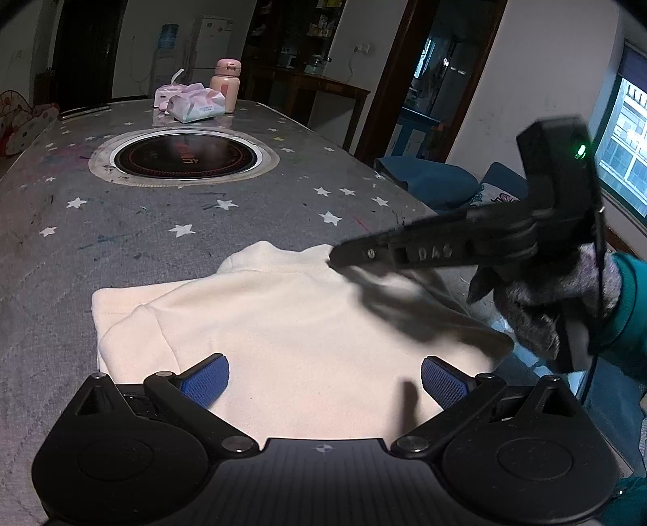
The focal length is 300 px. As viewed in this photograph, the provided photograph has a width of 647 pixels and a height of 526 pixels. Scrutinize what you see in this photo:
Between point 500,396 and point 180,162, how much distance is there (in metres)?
0.454

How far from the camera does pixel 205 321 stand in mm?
160

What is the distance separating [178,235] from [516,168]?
6.196 feet

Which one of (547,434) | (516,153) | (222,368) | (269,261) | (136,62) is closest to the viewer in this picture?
(547,434)

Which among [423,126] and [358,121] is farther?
[423,126]

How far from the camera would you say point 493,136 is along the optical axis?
1.514m

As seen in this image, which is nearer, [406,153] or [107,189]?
[107,189]

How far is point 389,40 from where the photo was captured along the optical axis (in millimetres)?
1837

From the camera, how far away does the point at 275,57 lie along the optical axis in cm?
328.7

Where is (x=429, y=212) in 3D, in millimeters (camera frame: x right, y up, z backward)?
(170, 119, -462)

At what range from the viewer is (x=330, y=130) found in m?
2.668

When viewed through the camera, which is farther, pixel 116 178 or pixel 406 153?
pixel 406 153

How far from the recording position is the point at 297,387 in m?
0.149

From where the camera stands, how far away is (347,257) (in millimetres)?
216

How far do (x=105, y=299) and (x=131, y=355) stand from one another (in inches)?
2.12

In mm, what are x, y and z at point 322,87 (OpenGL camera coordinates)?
(-27, 1491, -1925)

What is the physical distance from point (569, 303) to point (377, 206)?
29.8 cm

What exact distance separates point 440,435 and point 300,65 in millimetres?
3714

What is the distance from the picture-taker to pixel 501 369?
0.220m

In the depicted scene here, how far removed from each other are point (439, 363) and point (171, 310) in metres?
0.144

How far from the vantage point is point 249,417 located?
127 millimetres

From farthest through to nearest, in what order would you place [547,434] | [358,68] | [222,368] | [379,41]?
[358,68] → [379,41] → [222,368] → [547,434]

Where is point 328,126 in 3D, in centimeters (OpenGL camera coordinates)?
(2.4, 155.5, -266.0)
